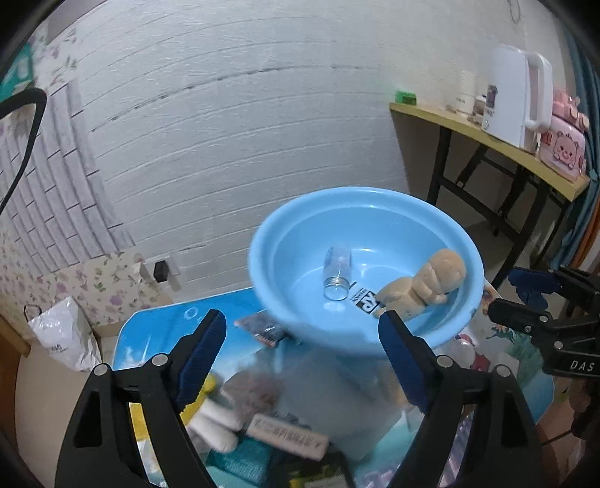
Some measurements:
Find the depth of the point at (317, 167). Tell me briefly. 63.6 centimetres from the camera.
Find the depth of the point at (461, 285). Tell me briefly. 18.9 centimetres from the camera.
Find the depth of the point at (256, 183). Tell me briefly. 61.9 centimetres from the camera.
